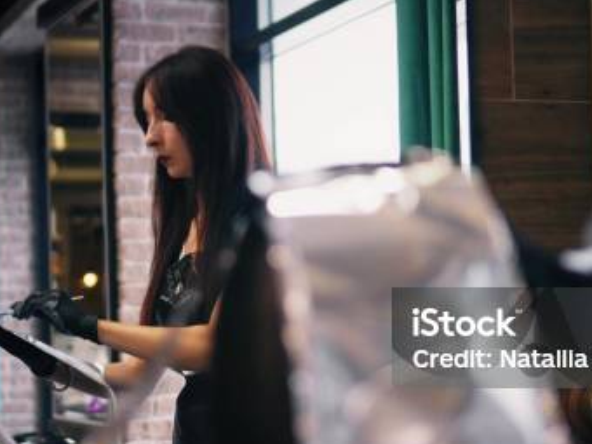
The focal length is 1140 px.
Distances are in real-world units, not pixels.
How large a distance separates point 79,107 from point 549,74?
4159 millimetres

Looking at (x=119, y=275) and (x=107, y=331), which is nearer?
(x=107, y=331)

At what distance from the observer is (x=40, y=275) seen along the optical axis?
663cm

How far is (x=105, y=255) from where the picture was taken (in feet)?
14.2

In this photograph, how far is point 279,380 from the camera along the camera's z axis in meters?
0.70

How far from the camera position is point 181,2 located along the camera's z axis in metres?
4.29

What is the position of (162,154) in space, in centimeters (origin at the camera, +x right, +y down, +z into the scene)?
(-27, -14, 231)

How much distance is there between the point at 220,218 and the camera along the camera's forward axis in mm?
2215

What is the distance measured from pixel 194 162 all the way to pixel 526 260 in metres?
1.47

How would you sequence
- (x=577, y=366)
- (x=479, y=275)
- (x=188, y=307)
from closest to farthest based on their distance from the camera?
(x=479, y=275)
(x=577, y=366)
(x=188, y=307)

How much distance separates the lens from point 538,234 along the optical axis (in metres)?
2.12

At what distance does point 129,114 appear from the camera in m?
4.28

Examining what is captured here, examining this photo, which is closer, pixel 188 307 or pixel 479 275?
pixel 479 275

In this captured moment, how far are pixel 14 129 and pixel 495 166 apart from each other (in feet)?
16.8

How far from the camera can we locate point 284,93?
13.9 feet

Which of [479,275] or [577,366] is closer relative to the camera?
[479,275]

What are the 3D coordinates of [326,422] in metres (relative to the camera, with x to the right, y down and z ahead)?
(0.02, 0.12, 0.69)

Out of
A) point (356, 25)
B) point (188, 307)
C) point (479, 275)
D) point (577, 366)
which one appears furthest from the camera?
point (356, 25)

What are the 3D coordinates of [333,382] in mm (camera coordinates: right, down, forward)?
(23, 97, 690)

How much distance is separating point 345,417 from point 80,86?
17.8ft

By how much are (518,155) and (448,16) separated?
31cm

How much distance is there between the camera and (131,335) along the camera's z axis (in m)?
2.23

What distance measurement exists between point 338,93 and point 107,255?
1.12 meters
